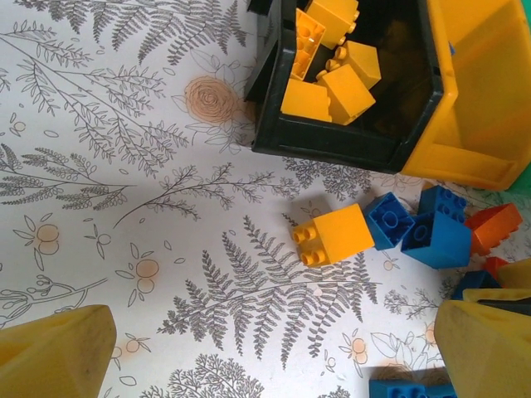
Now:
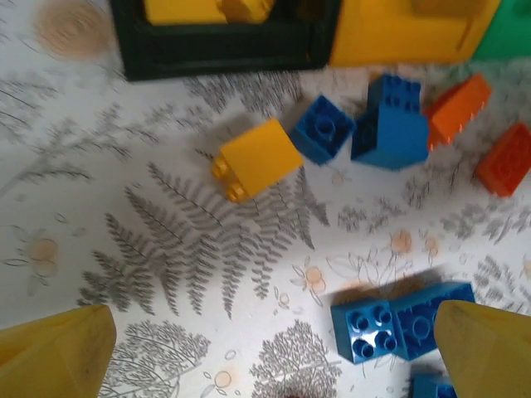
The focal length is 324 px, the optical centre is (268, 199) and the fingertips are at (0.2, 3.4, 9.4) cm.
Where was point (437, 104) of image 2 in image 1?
[476, 219]
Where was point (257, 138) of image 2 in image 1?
[342, 216]
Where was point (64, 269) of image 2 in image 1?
[159, 290]
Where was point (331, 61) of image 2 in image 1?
[403, 169]
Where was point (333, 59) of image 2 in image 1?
[406, 168]
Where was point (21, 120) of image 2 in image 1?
[157, 159]
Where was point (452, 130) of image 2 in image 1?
[490, 245]
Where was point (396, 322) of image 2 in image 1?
out of view
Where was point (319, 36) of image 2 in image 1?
[401, 149]
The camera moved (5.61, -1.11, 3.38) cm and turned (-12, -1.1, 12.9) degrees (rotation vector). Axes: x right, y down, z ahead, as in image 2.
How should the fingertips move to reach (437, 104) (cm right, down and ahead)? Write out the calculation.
In image 1: (476, 219)
Lens distortion: small
With the camera's turn undone = (476, 219) rotated by (12, 1.1, -12.9) degrees = (482, 101)
Disparity in x = 482 - 437 = 45 px
Pixels from centre = 482 - 268 = 214 px
Depth = (focal length × move right - pixels from centre × move ahead) / disparity = (324 × 5.61 - 214 × 3.38) / 45 = (1817.64 - 723.32) / 45 = 1094.32 / 45 = 24.3 cm
Right of the camera ≈ 12.8 cm
Down from the camera ≈ -7.3 cm
From the fingertips = (right, down, depth) - fingertips = (12.8, -7.3, 24.3) - (0.2, 3.4, 9.4) = (12.6, -10.7, 14.9) cm
Between the fingers? no
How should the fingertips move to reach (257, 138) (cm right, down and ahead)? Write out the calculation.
In image 1: (342, 216)
Lens distortion: small
With the camera's turn undone = (342, 216) rotated by (12, 1.1, -12.9) degrees = (344, 130)
Disparity in x = 344 - 257 = 87 px
Pixels from centre = 344 - 268 = 76 px
Depth = (focal length × move right - pixels from centre × move ahead) / disparity = (324 × 5.61 - 76 × 3.38) / 87 = (1817.64 - 256.88) / 87 = 1560.76 / 87 = 17.9 cm
Right of the camera = (x - centre x) × depth / focal length = (257 - 268) × 17.9 / 324 = -0.6 cm
Down from the camera = (y - centre y) × depth / focal length = (138 - 199) × 17.9 / 324 = -3.4 cm
From the fingertips = (right, down, depth) - fingertips = (-0.6, -3.4, 17.9) - (0.2, 3.4, 9.4) = (-0.8, -6.8, 8.5) cm
Between the fingers? no
